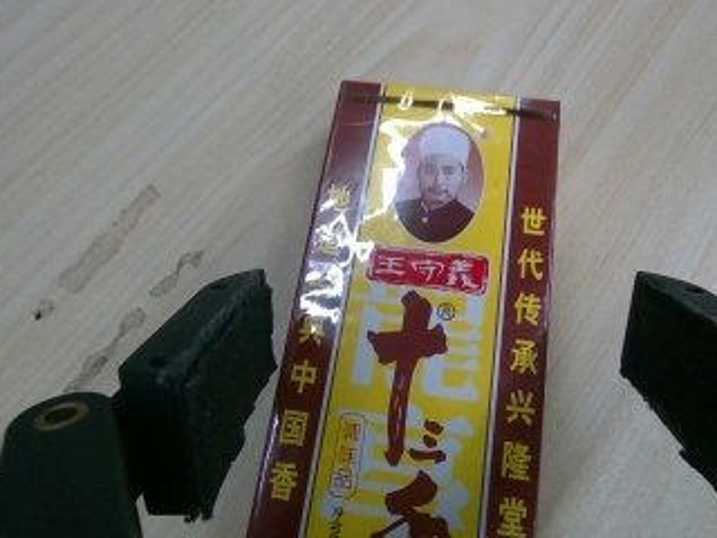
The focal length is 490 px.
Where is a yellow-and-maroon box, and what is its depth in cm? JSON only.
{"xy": [404, 453], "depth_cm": 10.2}
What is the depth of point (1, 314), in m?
0.143
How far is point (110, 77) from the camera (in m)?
0.165
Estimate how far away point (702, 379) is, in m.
0.076
